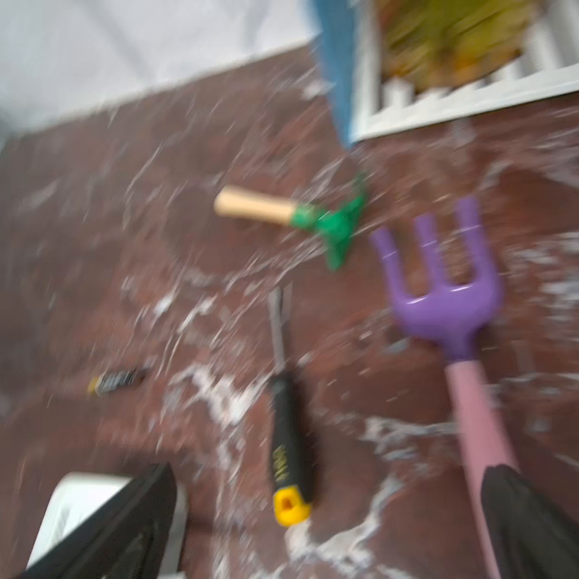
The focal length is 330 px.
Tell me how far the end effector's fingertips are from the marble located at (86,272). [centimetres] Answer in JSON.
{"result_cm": 41.7}
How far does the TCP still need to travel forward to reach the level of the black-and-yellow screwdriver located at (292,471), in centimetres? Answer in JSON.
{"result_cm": 7.0}
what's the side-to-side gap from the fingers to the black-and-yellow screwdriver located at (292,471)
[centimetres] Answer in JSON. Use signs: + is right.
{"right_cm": -2.1}
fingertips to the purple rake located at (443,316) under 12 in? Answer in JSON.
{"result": true}
